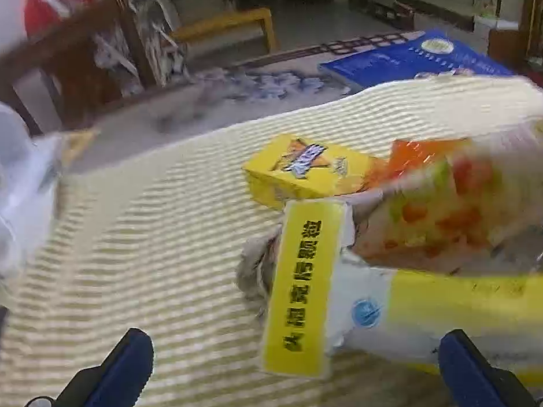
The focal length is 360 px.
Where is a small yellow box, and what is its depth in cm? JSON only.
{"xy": [291, 167], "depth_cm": 27.4}
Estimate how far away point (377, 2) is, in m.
3.127
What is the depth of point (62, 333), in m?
0.231
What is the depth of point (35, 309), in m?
0.242
